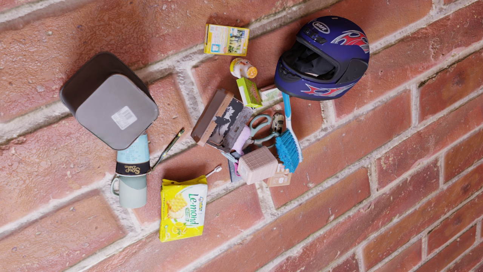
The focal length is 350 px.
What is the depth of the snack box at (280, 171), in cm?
132.1
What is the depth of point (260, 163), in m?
1.171
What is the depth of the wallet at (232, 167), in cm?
127.5
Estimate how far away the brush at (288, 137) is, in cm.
121.7
